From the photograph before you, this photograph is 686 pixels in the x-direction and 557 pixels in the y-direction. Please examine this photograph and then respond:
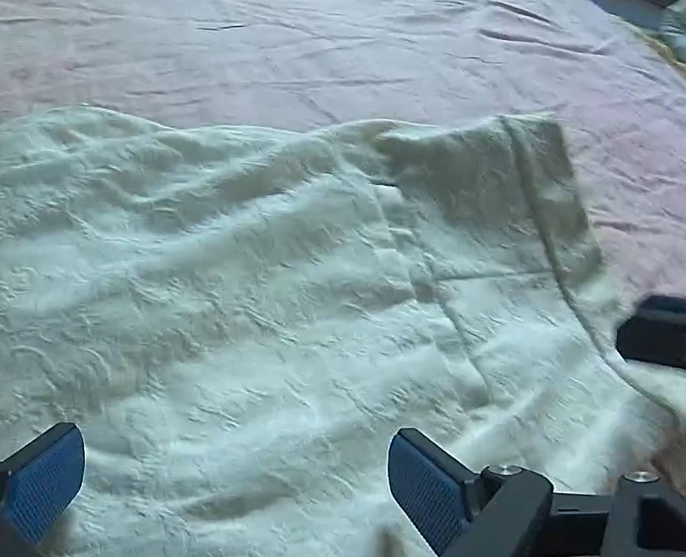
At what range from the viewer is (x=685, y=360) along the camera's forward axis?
0.600 ft

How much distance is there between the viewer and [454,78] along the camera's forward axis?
0.472m

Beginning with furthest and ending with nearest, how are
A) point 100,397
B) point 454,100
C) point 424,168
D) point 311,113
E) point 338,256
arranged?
1. point 454,100
2. point 311,113
3. point 424,168
4. point 338,256
5. point 100,397

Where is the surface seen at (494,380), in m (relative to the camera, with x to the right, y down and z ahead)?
(0.053, 0.035, 0.212)

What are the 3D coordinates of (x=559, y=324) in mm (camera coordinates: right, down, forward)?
(87, 18, 241)

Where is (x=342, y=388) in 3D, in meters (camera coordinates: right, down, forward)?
(0.000, 0.034, 0.191)

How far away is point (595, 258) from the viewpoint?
0.862 ft

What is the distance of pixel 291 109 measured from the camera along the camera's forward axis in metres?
0.370

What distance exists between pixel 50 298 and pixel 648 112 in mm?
584

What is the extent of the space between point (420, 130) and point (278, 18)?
25.2 cm

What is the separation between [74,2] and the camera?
42.0 centimetres

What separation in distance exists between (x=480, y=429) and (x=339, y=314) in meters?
0.061

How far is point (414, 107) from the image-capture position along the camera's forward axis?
16.29 inches

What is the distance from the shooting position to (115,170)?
22.5 cm

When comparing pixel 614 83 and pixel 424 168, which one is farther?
pixel 614 83

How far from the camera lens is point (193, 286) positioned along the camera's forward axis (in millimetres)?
194

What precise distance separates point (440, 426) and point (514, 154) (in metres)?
0.148

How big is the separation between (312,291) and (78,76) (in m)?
0.235

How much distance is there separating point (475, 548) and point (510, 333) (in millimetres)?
158

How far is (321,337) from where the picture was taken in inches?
7.90

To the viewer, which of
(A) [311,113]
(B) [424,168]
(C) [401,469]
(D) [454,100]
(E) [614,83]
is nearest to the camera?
(C) [401,469]
